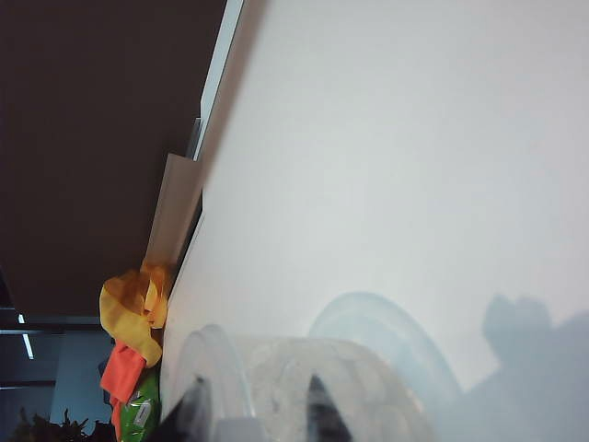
depth of pixel <387, 135>: 0.196 m.
distance from camera to pixel <384, 264>: 0.188 m.
closer: pixel <513, 308> or pixel <177, 236>: Pixel <513, 308>.
